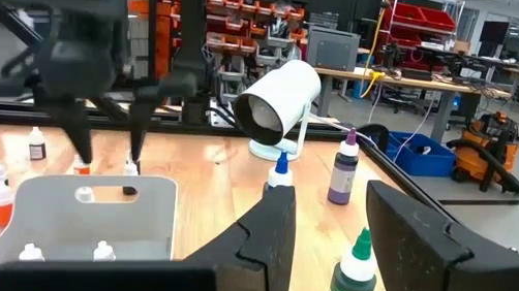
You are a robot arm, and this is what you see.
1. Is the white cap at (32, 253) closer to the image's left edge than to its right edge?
Yes
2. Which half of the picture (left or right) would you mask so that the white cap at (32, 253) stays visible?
Right
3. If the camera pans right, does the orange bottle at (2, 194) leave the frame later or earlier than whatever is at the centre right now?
Earlier
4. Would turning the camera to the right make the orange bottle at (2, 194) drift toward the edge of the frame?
Yes
